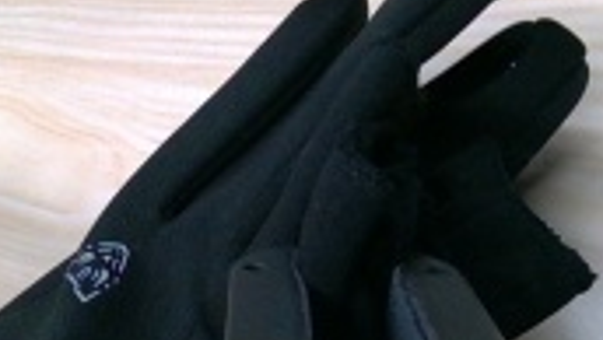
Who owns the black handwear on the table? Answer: I can't tell from the photo who it belongs to.
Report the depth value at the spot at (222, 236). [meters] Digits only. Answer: 0.130
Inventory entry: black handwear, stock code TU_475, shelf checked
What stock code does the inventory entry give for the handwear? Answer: TU_475
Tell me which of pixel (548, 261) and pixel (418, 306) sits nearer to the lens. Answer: pixel (418, 306)
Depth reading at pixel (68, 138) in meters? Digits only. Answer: 0.259
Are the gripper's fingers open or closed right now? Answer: They're open.
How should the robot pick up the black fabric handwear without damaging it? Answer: Pinch a fold of the fabric gently and lift slowly so it doesn't snag or stretch.
